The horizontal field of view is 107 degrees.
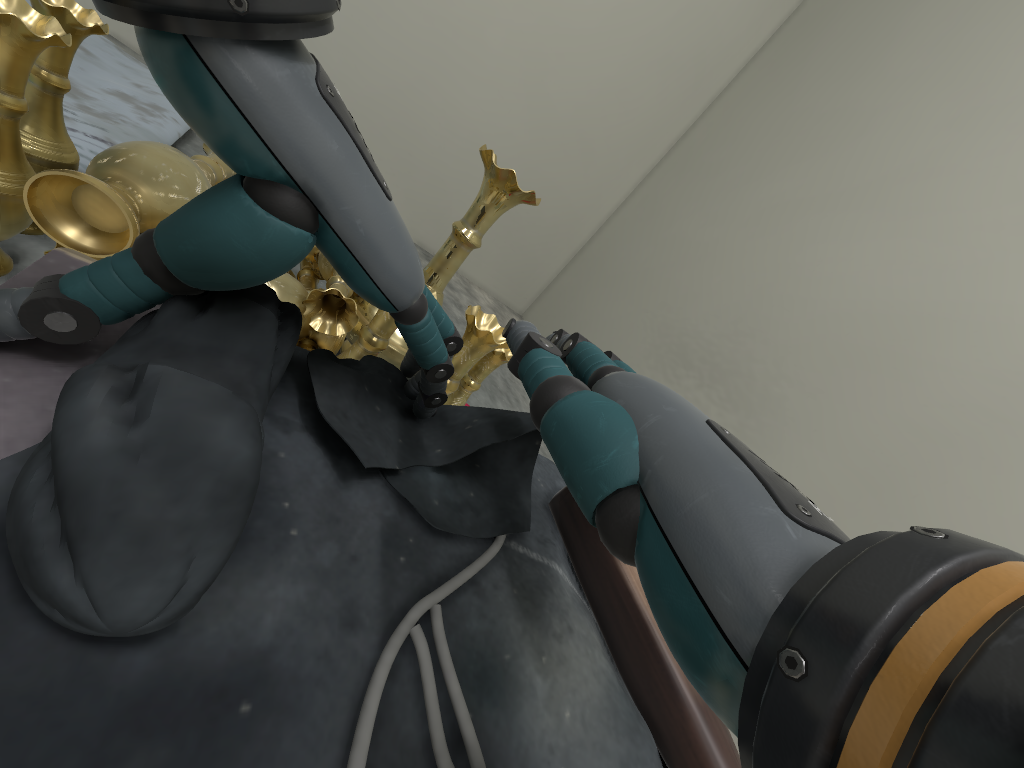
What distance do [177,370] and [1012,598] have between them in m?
0.161

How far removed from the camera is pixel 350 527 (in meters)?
0.155

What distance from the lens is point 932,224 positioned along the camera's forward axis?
0.922 metres

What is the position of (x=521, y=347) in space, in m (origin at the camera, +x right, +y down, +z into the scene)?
(0.004, -0.015, 0.155)

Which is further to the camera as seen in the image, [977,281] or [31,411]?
[977,281]

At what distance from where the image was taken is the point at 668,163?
1.661 metres

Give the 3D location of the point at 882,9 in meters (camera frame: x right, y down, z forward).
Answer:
(1.183, -1.196, 1.217)

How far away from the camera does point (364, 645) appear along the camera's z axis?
0.421 ft

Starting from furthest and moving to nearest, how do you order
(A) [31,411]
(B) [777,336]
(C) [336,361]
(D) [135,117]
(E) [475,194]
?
(E) [475,194] → (B) [777,336] → (D) [135,117] → (C) [336,361] → (A) [31,411]

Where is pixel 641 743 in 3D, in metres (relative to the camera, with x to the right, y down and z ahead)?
(0.055, 0.152, 0.161)

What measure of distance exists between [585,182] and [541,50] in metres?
0.495

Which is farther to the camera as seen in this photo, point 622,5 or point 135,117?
point 622,5

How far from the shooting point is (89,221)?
0.378 meters

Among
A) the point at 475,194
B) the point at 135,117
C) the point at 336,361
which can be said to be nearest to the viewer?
the point at 336,361

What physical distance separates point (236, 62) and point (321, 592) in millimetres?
153

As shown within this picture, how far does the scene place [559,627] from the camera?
18.1 cm

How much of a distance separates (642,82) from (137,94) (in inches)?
62.40

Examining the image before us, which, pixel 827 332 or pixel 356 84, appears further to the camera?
pixel 356 84

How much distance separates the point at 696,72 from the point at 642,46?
10.76 inches

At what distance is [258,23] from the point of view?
0.089 metres

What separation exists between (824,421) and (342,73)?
1.736 m

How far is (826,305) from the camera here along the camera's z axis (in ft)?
3.349

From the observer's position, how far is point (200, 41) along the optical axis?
0.288 ft
